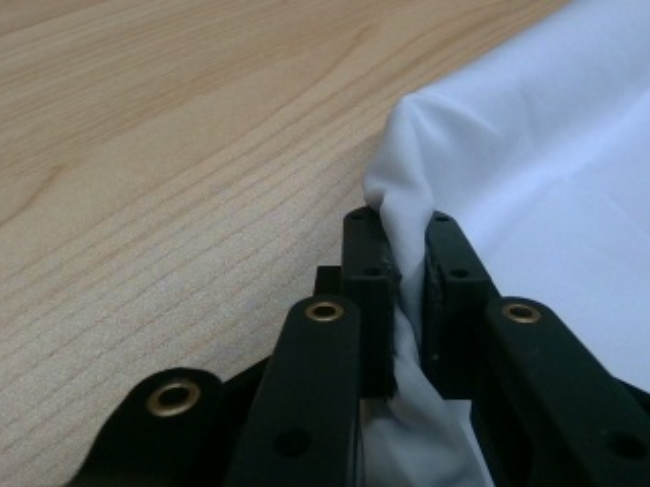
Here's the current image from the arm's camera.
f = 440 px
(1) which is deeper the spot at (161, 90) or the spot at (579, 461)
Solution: The spot at (161, 90).
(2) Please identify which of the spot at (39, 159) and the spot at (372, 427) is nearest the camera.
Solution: The spot at (372, 427).
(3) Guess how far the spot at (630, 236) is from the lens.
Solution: 10.9 cm.
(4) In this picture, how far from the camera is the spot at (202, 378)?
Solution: 6.6 cm.
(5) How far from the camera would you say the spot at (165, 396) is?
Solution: 6.3 cm.
